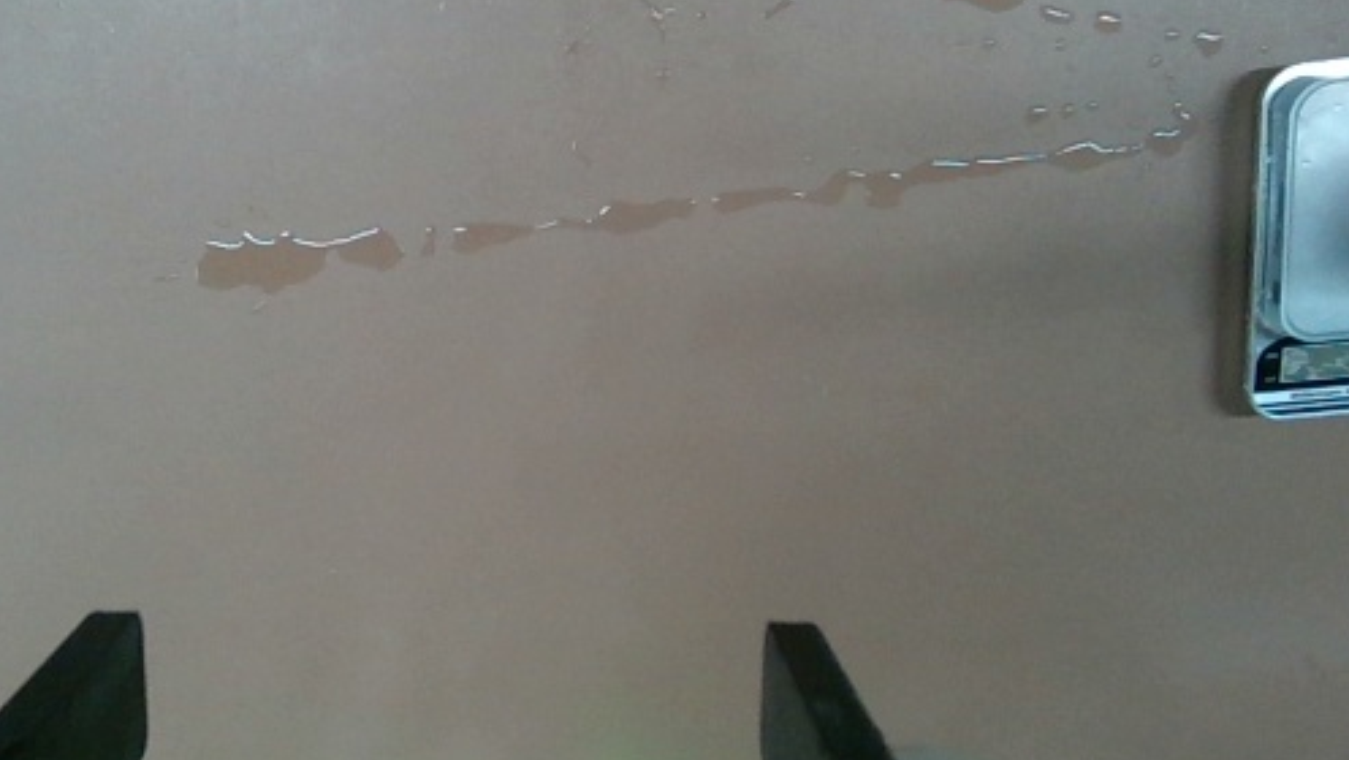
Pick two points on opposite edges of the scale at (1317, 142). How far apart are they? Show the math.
Actual span ≈ 20.1 cm
Opposite edges: (1313, 63), (1313, 416)
Span in pixels = 416 - 63 = 353 px
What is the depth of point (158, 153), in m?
0.617
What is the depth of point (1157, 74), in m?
0.579
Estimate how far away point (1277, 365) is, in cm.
59.1
